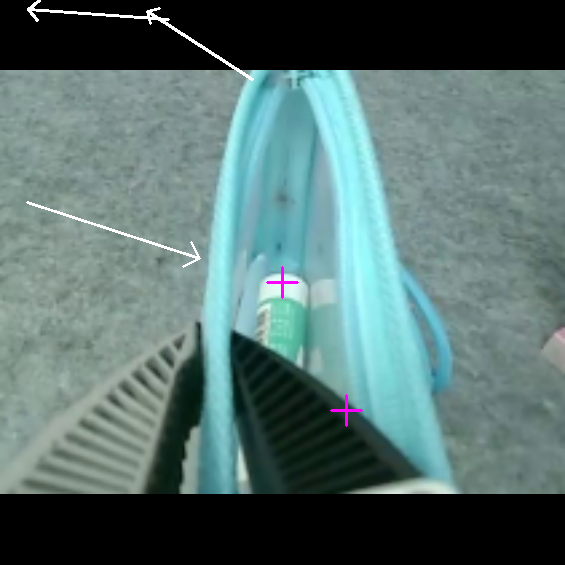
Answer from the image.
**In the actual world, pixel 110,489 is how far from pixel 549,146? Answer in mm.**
495 mm

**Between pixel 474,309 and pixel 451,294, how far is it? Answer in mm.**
17 mm

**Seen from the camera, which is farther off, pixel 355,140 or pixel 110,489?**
pixel 355,140

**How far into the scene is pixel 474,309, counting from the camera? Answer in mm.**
369 mm

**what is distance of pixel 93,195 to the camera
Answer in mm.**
397 mm

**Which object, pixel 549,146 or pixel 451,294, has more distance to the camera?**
pixel 549,146

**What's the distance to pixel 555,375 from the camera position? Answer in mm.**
345 mm

